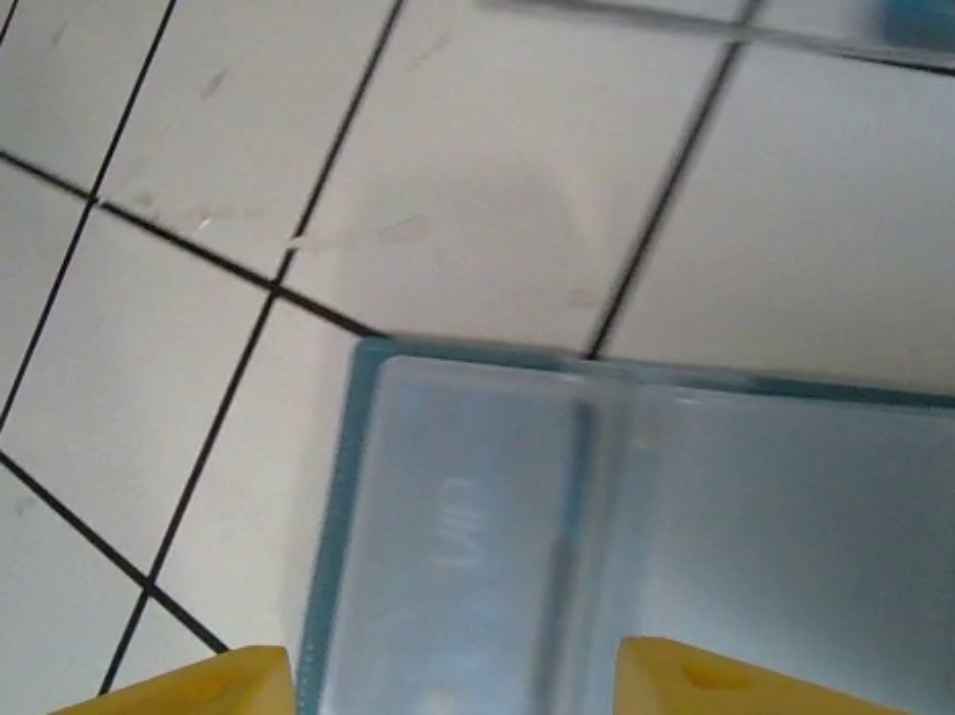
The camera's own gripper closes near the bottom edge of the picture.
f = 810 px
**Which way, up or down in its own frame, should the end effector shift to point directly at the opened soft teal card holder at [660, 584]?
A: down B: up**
A

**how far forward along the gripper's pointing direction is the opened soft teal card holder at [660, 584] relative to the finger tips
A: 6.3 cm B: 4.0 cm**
A

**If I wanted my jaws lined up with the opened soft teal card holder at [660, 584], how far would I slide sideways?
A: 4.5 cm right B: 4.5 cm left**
A

